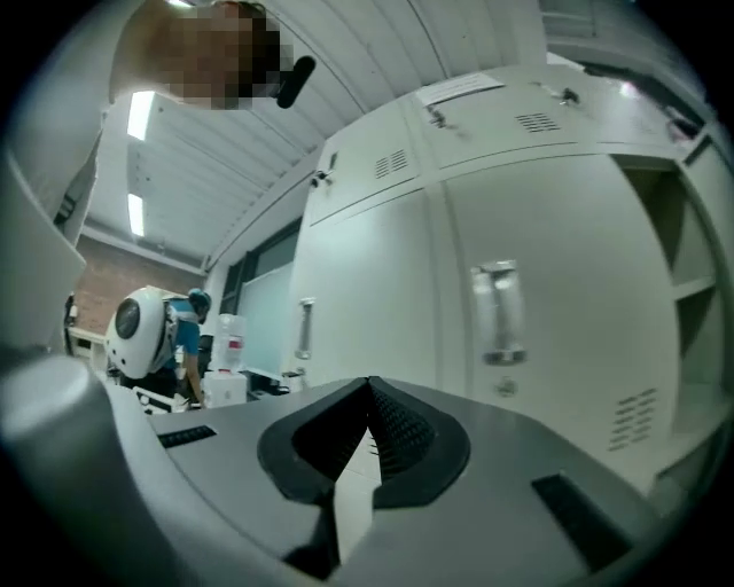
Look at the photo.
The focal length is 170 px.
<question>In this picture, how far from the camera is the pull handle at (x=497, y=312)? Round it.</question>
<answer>15 centimetres</answer>
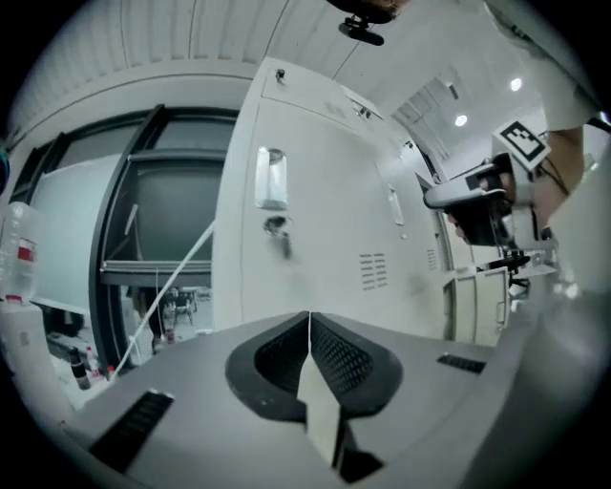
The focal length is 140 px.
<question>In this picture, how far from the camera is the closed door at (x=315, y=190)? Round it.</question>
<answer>21 centimetres</answer>
